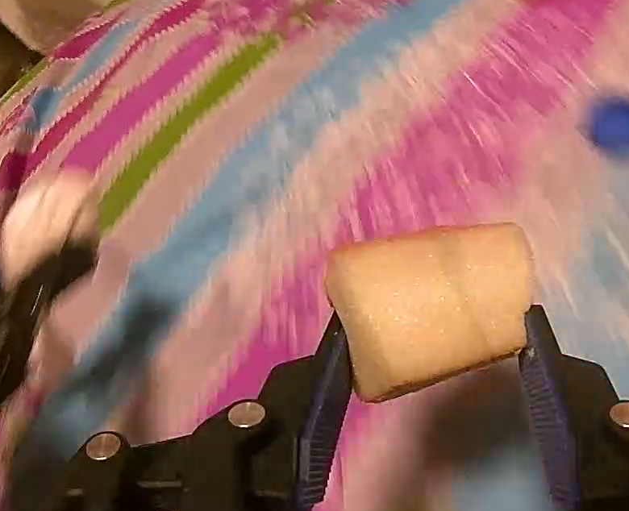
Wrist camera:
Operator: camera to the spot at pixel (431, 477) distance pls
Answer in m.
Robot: 0.189 m.
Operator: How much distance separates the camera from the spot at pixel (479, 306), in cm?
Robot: 11.0 cm.
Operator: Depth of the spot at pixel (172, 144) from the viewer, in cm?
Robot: 39.8 cm.
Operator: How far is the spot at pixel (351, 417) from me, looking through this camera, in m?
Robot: 0.217 m.
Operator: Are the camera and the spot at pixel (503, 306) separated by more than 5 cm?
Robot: Yep.
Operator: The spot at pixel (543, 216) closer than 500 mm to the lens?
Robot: Yep.
